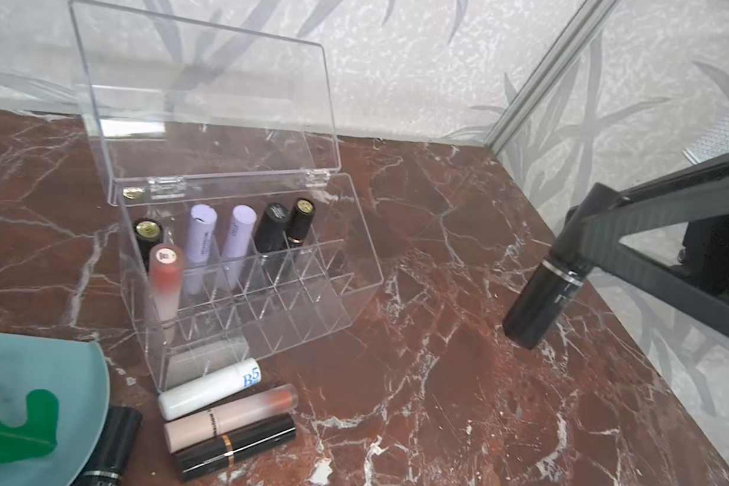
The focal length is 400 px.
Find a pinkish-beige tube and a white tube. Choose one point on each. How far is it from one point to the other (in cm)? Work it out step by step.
Pinkish-beige tube: at (272, 402), depth ≈ 29.6 cm
White tube: at (205, 390), depth ≈ 27.8 cm
Difference across the image ≈ 4.4 cm
Depth difference = 29.6 - 27.8 = 1.8 cm
Straight-line distance = √(difference across the image² + depth difference²) = √(4.4² + 1.8²) = 4.8 cm
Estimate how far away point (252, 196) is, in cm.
30.5
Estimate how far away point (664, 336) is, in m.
0.661
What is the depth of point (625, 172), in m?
0.665
